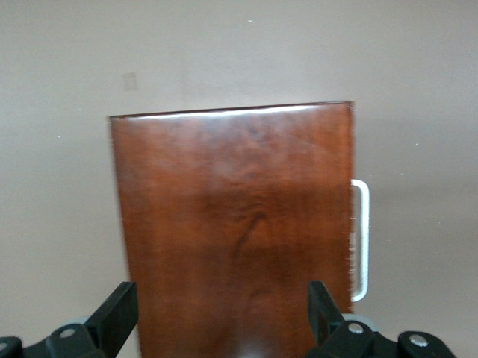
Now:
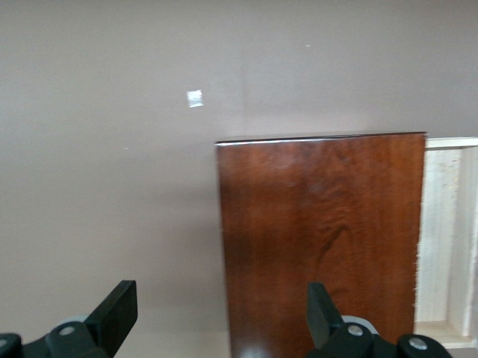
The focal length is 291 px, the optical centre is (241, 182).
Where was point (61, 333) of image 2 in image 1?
on the gripper
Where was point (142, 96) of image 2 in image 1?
[73, 80]
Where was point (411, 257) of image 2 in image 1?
[343, 251]
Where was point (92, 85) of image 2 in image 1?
[19, 68]
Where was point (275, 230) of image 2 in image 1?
[182, 219]
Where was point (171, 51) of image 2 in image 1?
[102, 30]
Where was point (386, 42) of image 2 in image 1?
[337, 15]
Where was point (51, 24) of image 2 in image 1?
out of view
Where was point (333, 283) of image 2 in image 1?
[253, 282]
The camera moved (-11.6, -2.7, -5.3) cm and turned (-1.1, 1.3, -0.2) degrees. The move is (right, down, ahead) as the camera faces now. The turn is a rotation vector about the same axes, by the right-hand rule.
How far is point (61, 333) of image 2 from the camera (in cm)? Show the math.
Same point in image 1: it moves with the camera, so can't triangulate
Depth by eye ≈ 10.3 cm
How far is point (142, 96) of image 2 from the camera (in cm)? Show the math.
Same point in image 1: (73, 80)
Lens distortion: small
Corrected for the turn = (73, 80) rotated by (1.1, -1.3, 0.2) degrees = (63, 72)
Shift in x = 63 − 142 = -79 px
Pixels from centre = 63 − 241 = -178 px
Depth = (focal length × move right − pixels from centre × move ahead) / shift = (291 × (-11.6) − (-178) × (-5.3)) / (-79) = (-3375.6 − 943.4) / (-79) = -4319 / (-79) = 54.7 cm
